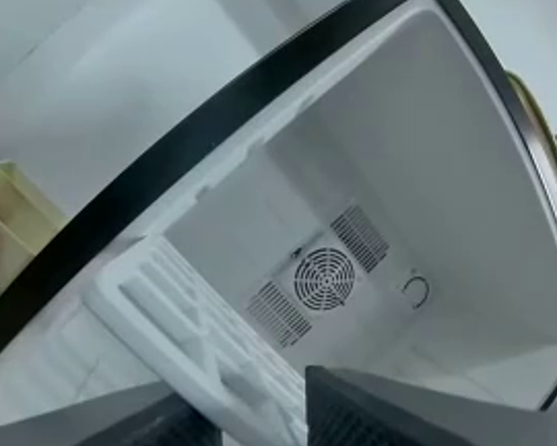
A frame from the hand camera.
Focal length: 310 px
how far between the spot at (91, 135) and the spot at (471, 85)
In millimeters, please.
A string stretched from the spot at (91, 135) to the spot at (471, 85) would measure 580 mm.
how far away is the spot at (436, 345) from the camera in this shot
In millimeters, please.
The estimated depth of the spot at (436, 345) from the camera is 373 mm.
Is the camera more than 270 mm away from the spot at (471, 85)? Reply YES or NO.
NO.
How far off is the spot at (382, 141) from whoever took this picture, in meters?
The range from the camera to the spot at (382, 141) is 0.302 m.
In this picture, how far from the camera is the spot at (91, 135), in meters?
From where the picture was taken, the spot at (91, 135) is about 0.507 m away.
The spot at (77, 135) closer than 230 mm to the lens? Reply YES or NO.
NO.
